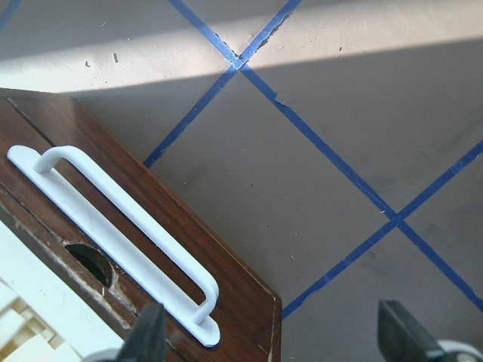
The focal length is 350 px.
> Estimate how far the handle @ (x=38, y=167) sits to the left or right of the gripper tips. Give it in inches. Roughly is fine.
For the handle @ (x=38, y=167): 6 inches to the left.
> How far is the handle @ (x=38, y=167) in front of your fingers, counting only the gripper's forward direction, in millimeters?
I'd say 97 millimeters.
